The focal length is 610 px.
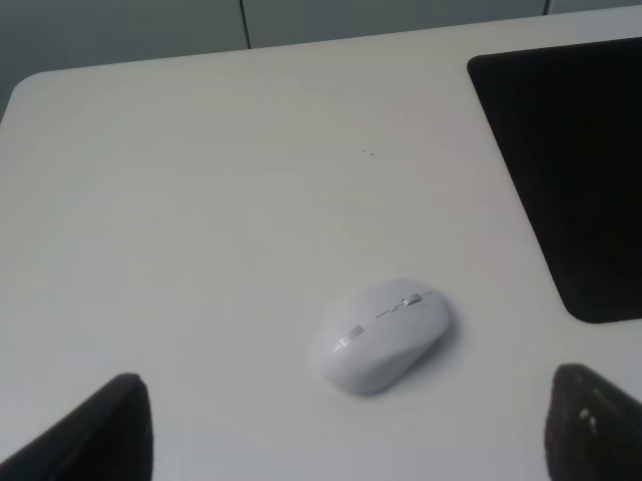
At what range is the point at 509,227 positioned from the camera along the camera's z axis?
480 mm

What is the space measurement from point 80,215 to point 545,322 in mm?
372

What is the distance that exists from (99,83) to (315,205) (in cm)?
28.1

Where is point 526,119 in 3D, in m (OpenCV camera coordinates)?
(0.184, -0.105, 0.548)

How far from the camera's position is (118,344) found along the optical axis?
1.413 feet

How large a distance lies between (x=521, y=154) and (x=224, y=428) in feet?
1.080

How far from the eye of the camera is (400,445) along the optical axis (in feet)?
1.235

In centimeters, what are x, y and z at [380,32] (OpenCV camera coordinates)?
(7.1, -24.1, 72.1)

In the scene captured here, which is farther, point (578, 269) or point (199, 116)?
point (199, 116)

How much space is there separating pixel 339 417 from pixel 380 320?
6.7 centimetres

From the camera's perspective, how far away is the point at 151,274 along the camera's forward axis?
468 millimetres

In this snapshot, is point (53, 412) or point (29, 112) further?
point (29, 112)

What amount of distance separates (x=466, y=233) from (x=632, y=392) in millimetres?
157

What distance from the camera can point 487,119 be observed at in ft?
1.827

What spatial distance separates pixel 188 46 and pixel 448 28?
30.0cm

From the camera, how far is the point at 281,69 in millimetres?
623

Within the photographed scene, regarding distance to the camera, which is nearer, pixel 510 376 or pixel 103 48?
pixel 510 376

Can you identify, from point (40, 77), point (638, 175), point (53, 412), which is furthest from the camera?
point (40, 77)

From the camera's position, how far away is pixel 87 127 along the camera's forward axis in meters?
0.581

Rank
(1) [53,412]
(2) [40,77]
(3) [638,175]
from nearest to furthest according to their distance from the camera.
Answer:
(1) [53,412]
(3) [638,175]
(2) [40,77]

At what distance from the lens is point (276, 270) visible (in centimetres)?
46.5

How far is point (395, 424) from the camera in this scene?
385 millimetres

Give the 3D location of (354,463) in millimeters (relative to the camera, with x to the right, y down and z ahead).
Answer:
(21, 137, 371)
